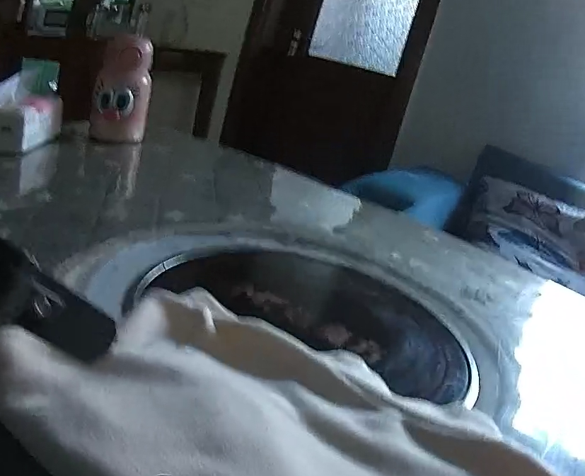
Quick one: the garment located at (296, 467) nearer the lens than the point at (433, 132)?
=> Yes
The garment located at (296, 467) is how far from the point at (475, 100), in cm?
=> Around 203.9 centimetres.
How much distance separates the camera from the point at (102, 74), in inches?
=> It's roughly 27.4 inches from the lens.
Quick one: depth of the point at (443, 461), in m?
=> 0.211 metres, roughly.
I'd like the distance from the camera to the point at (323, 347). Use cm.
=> Depth: 32.5 centimetres.
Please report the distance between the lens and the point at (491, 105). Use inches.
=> Depth: 76.7 inches.
